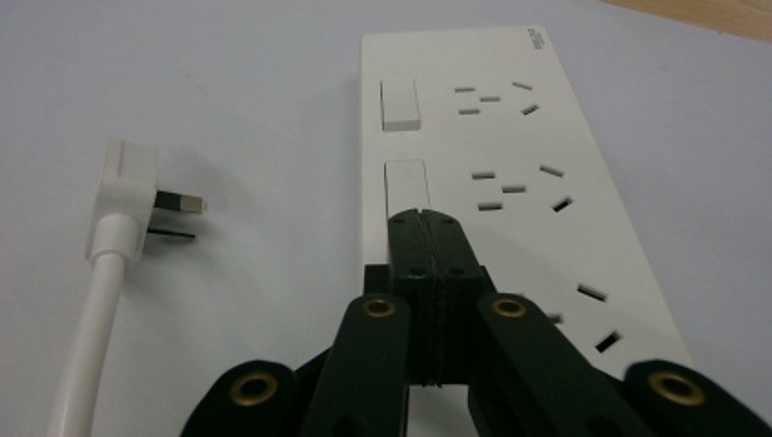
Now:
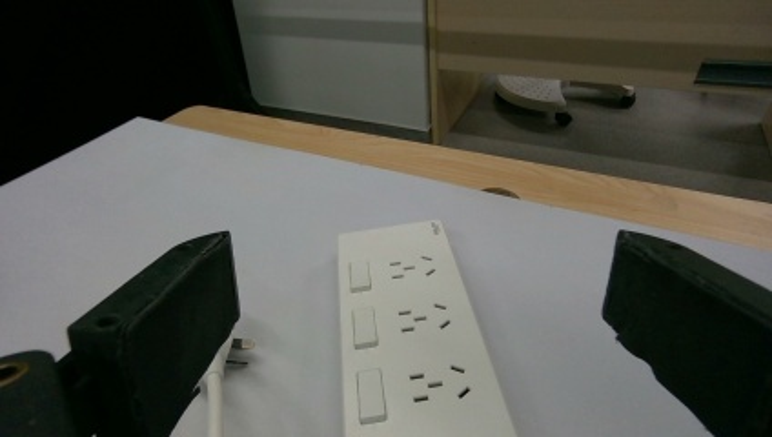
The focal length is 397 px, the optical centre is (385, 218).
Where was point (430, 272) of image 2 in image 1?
[529, 109]
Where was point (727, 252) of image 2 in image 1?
out of view
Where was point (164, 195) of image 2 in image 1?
out of view
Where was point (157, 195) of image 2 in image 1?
out of view
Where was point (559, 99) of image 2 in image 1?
out of view
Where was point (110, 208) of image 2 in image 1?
out of view
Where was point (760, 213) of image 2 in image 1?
out of view
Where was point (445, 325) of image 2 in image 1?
[562, 204]
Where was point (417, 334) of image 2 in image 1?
[509, 215]
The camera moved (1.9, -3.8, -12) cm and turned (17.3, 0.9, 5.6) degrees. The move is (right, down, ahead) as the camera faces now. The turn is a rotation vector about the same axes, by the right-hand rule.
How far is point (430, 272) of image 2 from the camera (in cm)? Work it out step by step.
Match in image 1: (529, 109)
Lens distortion: small
With the camera's turn undone = (529, 109) rotated by (-17.3, -0.9, -5.6) degrees = (511, 219)
Parallax in x = 511 - 430 = 81 px
Pixels from centre = 511 - 385 = 126 px
Depth = (focal length * move right - pixels from centre * move ahead) / parallax = (397 * 1.9 - 126 * (-12)) / 81 = (754.3 - (-1512)) / 81 = 2266.3 / 81 = 28.0 cm
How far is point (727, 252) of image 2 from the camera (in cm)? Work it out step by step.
Match in image 1: out of view, so can't triangulate
Depth by eye ≈ 29.4 cm
